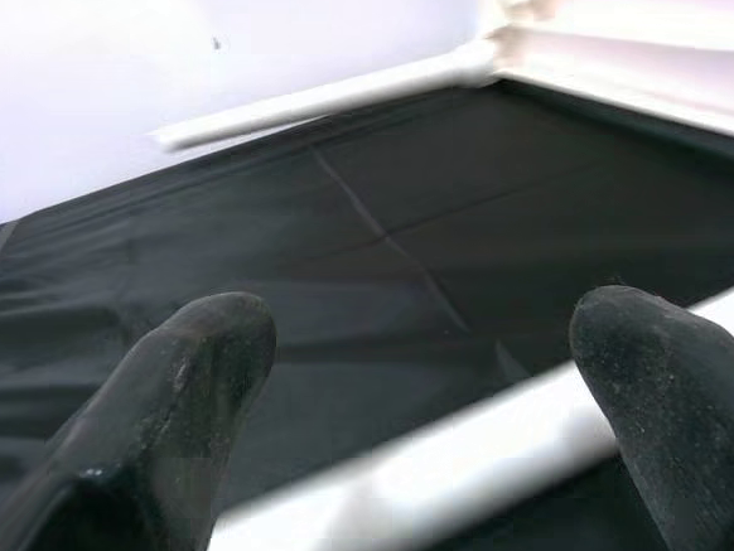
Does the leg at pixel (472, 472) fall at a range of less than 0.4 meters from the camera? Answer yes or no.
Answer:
Yes.
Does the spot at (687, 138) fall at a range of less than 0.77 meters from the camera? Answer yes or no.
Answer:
Yes.
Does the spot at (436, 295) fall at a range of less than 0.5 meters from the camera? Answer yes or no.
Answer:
Yes.
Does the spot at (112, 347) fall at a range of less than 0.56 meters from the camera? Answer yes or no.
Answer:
Yes.
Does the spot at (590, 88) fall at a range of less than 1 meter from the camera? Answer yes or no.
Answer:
Yes.
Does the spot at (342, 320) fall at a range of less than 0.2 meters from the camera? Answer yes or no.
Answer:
No.
